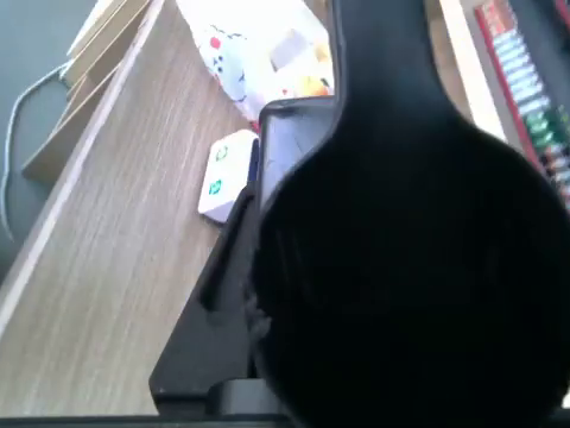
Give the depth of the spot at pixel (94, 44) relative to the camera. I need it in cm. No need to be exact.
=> I'd estimate 101 cm.
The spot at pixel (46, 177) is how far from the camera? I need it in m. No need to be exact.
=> About 0.98 m.
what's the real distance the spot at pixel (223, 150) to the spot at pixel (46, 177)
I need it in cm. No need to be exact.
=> I get 77 cm.
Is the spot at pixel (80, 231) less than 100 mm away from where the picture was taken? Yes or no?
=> no
